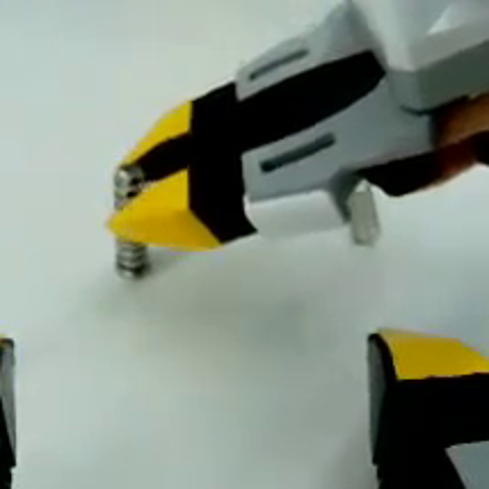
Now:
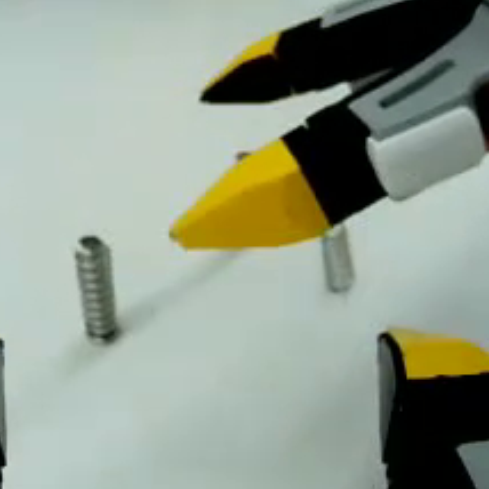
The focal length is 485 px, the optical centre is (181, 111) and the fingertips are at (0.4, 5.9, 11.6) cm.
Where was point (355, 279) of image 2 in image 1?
[381, 232]
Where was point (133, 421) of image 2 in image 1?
[149, 377]
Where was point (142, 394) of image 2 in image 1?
[160, 348]
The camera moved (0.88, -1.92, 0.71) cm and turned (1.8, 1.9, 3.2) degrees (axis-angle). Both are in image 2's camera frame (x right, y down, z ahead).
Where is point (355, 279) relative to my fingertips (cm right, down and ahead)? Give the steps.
Match in image 1: (381, 232)
Lens distortion: too large to triangulate
Estimated depth ≈ 24.8 cm
Right of the camera ≈ 9.8 cm
Down from the camera ≈ 9.4 cm
From the fingertips = (right, down, depth) - fingertips = (9.8, 9.4, 24.8) - (0.4, 5.9, 11.6) = (9.4, 3.5, 13.2) cm
Between the fingers? no
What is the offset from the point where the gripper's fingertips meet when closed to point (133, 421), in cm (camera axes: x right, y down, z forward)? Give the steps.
Match in image 1: (149, 377)
Lens distortion: too large to triangulate
Estimated depth ≈ 17.1 cm
Right of the camera ≈ -2.0 cm
Down from the camera ≈ 12.9 cm
From the fingertips = (right, down, depth) - fingertips = (-2.0, 12.9, 17.1) - (0.4, 5.9, 11.6) = (-2.4, 7.0, 5.5) cm
Between the fingers? no
